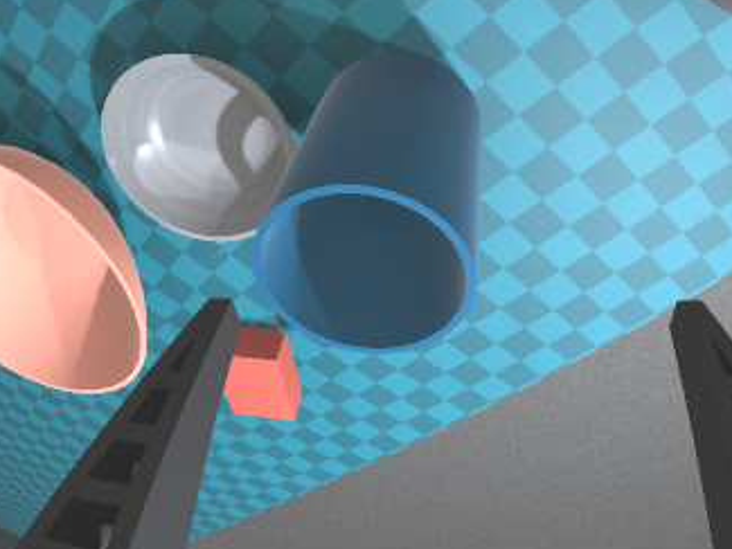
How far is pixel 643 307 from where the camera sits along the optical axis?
30.9 cm

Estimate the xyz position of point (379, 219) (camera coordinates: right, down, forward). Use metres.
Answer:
(0.006, -0.024, 0.266)

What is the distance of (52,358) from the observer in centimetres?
36.4

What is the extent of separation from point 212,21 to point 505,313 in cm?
21.0

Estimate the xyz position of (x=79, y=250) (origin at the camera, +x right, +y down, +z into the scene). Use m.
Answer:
(-0.172, -0.012, 0.345)

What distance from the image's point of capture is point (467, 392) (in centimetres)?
38.1

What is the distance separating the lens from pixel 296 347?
375 mm

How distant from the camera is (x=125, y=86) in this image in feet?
0.792

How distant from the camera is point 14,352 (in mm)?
360

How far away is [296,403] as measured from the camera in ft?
1.284

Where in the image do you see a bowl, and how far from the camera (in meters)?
(197, 145), 0.281 meters

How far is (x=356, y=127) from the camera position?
0.193m

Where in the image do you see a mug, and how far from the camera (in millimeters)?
(372, 244), 254 millimeters

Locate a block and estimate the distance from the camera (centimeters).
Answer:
[264, 376], 36.2 centimeters
